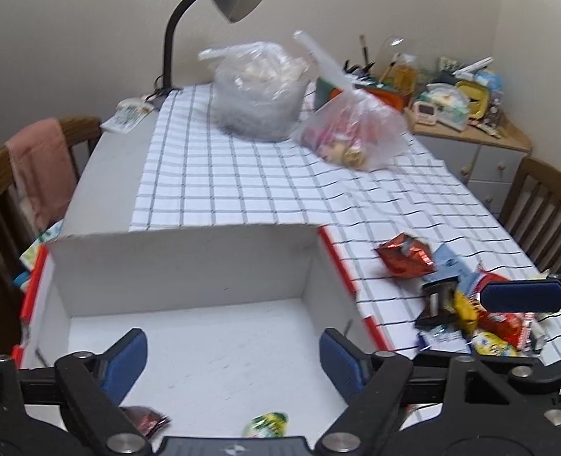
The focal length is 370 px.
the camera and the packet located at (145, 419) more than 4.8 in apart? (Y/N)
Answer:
Y
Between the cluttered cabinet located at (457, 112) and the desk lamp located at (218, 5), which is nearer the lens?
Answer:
desk lamp
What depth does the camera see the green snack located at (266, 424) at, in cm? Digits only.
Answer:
28.3
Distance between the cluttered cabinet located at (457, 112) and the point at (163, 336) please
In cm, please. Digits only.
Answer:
105.1
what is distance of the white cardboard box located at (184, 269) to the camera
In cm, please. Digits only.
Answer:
35.9
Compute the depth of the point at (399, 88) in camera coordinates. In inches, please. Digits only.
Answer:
39.7
